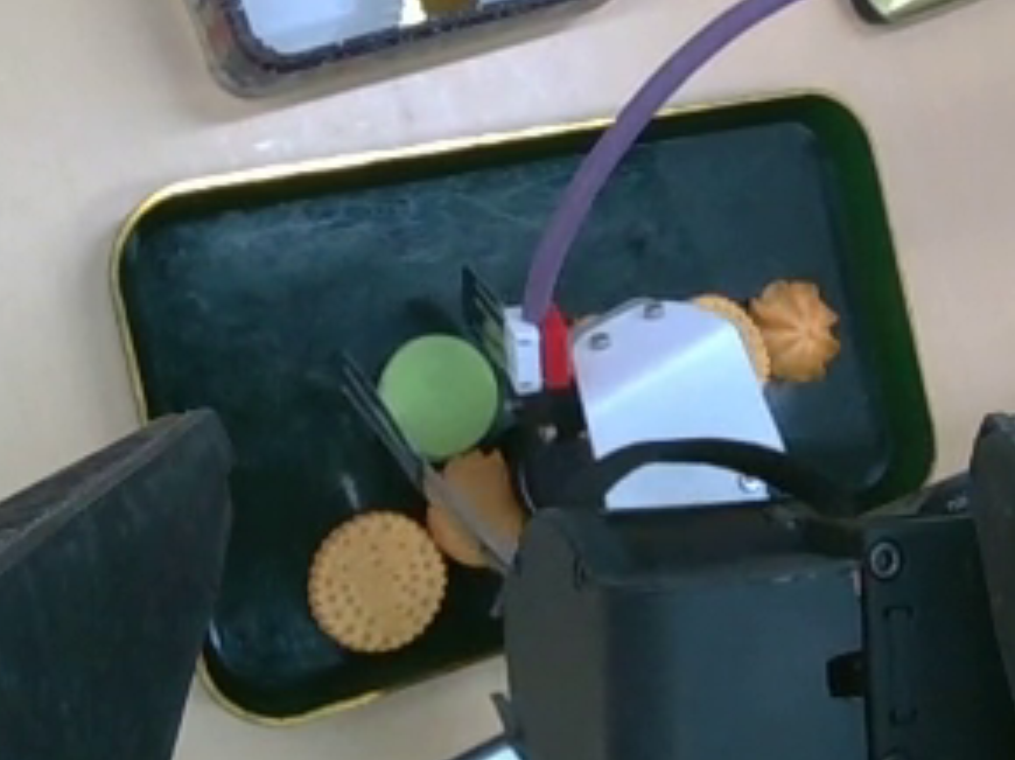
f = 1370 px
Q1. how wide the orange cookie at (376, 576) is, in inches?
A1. Around 1.8 inches across.

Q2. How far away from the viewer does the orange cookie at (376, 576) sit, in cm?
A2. Around 47.2 centimetres.

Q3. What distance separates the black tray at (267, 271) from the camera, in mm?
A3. About 477 millimetres from the camera.

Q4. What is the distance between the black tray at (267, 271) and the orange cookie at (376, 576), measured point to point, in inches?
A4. My estimate is 4.4 inches.

